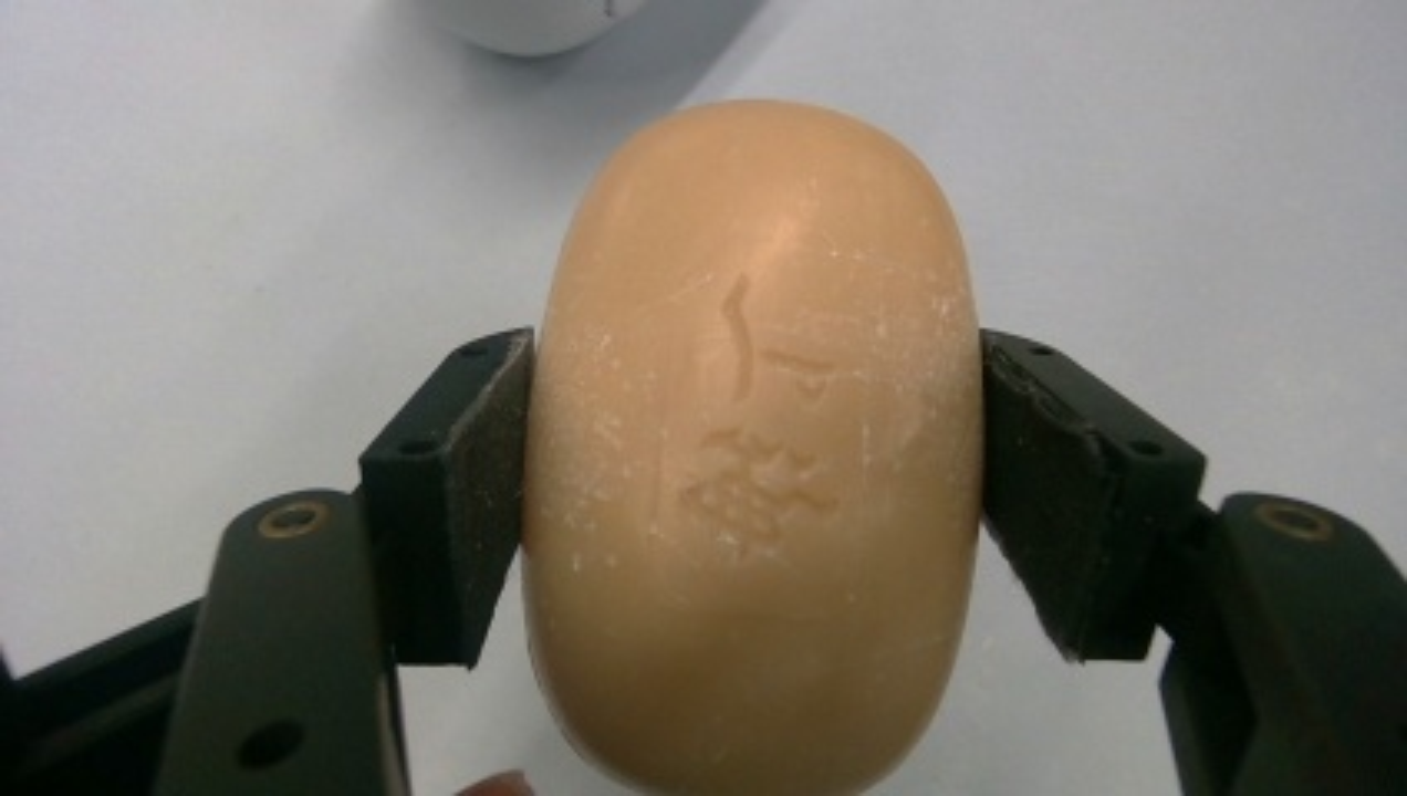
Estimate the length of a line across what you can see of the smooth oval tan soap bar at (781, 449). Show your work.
Physical size ≈ 5.5 cm
Endpoints: (527, 441), (978, 456)
Size in pixels = √((978 - 527)² + (456 - 441)²) = 451 px
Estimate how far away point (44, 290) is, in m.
0.192
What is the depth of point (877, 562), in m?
0.078
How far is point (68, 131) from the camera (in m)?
0.201
